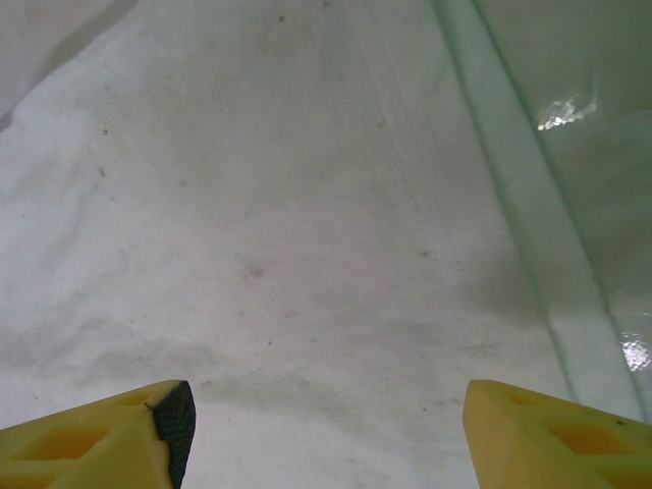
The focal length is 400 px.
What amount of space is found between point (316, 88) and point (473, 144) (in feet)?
0.14

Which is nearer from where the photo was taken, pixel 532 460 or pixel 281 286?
pixel 532 460

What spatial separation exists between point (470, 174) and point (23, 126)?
0.15 metres

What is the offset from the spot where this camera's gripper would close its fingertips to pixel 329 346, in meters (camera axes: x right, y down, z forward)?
(0.000, -0.004, 0.036)

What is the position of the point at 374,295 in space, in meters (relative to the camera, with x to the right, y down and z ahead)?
(0.014, 0.014, 0.118)

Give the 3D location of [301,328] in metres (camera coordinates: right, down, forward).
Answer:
(-0.008, 0.026, 0.130)

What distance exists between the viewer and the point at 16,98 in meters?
0.13

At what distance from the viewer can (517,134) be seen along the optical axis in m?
0.09

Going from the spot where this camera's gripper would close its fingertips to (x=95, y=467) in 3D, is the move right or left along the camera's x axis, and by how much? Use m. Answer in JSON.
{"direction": "left", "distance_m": 0.034}

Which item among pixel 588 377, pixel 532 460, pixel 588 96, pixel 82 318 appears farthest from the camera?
pixel 82 318

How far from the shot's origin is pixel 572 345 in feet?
0.35

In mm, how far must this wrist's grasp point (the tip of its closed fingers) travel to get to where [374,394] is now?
42

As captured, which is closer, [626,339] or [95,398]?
[626,339]

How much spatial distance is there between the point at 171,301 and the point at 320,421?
2.67 inches

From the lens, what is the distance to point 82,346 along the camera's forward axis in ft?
0.55

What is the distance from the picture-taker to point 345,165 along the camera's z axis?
10.8 cm

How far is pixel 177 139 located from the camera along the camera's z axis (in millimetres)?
120

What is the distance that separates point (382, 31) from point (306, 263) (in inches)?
2.56

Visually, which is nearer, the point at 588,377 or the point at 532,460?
the point at 532,460

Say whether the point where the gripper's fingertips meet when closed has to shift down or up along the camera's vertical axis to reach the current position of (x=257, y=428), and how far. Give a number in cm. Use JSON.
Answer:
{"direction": "down", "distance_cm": 3.3}

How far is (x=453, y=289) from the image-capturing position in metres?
0.11

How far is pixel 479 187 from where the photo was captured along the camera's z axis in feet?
0.33

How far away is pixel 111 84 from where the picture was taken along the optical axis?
0.12 metres

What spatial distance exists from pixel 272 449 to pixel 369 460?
0.04 metres

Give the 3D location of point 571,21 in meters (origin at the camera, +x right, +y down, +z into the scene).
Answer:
(0.051, -0.047, 0.083)

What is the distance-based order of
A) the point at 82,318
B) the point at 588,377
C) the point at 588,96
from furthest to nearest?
the point at 82,318 → the point at 588,377 → the point at 588,96

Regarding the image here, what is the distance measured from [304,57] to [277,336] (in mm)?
85
